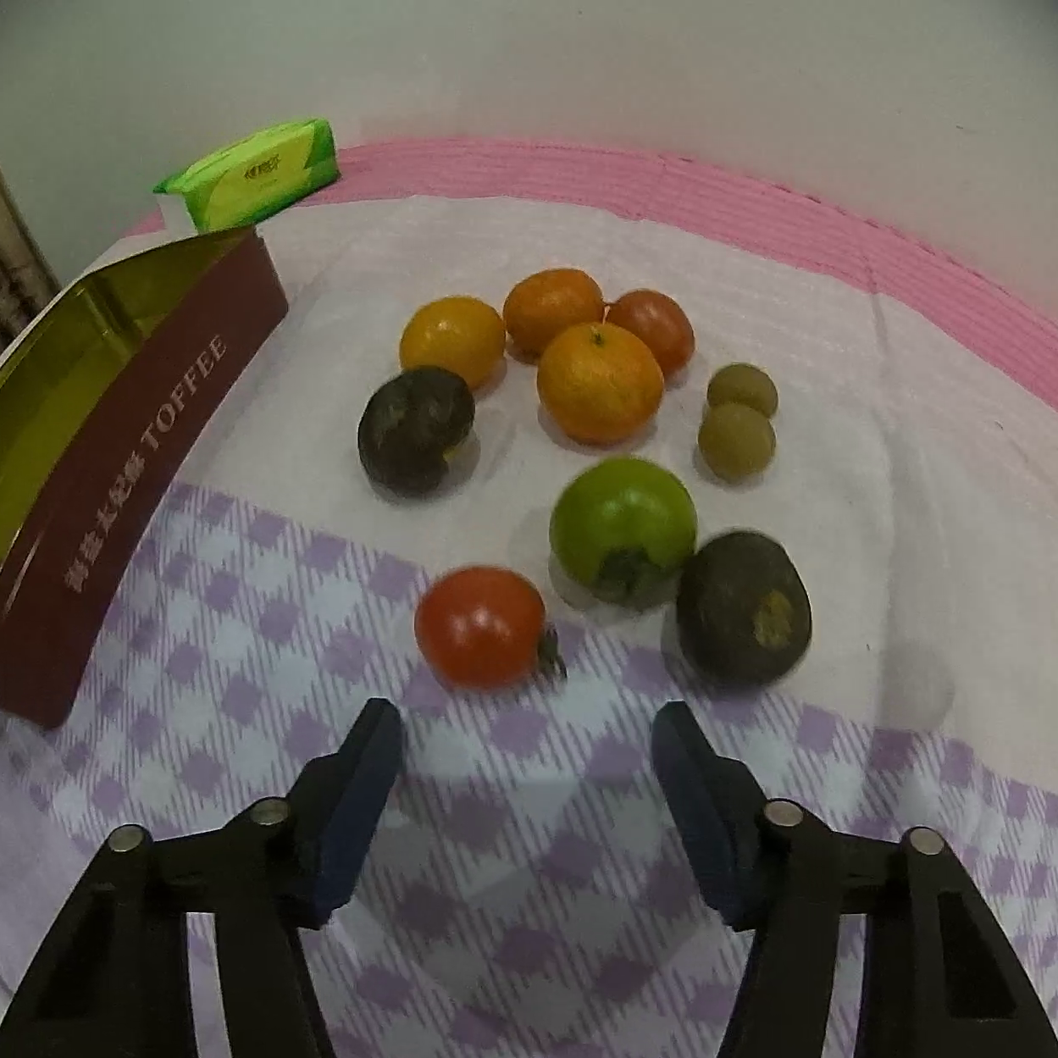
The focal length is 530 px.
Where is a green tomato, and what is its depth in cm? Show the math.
Position in the image: (623, 526)
Endpoints: (582, 588), (664, 468)
Size in the image = sqrt((664 - 582)^2 + (588 - 468)^2) = 145 px
Real size: about 3.6 cm
Distance = focal length * real size / size in the image = 530 * 3.6 / 145 = 13.2 cm
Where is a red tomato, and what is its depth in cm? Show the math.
Position in the image: (479, 624)
Endpoints: (414, 628), (545, 628)
Size in the image = 545 - 414 = 131 px
Real size: about 3.0 cm
Distance = focal length * real size / size in the image = 530 * 3.0 / 131 = 12.1 cm
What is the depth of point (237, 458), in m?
0.175
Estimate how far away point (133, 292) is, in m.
0.220
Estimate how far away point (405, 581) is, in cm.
14.8
